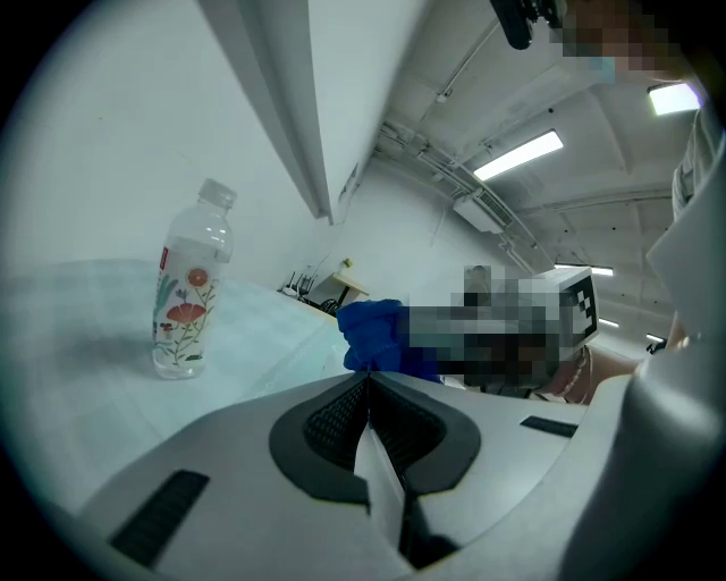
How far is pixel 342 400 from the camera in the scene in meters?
0.076

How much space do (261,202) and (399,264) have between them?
8.292 feet

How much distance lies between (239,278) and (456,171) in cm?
326.7

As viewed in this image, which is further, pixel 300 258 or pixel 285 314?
pixel 300 258

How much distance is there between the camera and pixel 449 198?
292.7 cm

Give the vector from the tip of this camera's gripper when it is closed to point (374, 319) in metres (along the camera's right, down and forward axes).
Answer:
(0.002, -0.026, 0.042)

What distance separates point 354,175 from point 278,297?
231.0cm

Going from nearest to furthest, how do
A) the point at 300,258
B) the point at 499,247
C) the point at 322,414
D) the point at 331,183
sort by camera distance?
the point at 322,414 → the point at 331,183 → the point at 300,258 → the point at 499,247

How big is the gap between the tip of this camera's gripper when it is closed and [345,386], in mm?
29

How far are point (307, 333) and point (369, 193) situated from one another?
2948mm

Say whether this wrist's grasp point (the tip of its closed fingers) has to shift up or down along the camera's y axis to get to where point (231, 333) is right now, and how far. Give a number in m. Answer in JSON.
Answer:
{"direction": "down", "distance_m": 0.032}

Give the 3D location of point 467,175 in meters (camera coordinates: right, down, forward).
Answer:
(1.684, -1.844, 2.232)

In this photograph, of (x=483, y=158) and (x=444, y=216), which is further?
(x=444, y=216)

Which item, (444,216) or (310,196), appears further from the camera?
(444,216)

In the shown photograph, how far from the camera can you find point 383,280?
3003 millimetres

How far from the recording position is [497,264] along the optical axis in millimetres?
3316

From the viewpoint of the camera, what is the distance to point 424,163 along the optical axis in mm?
2463

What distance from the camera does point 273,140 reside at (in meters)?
0.571

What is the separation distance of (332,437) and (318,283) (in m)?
2.880

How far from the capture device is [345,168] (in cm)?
148.0

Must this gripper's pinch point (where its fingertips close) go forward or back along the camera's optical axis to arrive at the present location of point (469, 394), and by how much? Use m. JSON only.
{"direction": "back", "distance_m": 0.048}

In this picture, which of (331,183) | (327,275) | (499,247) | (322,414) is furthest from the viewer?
(499,247)

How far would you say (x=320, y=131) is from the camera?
0.618 metres

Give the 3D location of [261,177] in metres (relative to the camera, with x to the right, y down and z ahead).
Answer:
(-0.487, -0.529, 0.659)

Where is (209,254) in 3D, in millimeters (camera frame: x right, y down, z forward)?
(-150, -33, 132)

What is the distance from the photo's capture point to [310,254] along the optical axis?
104.57 inches

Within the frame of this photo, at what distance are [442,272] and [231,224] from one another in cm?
329.6
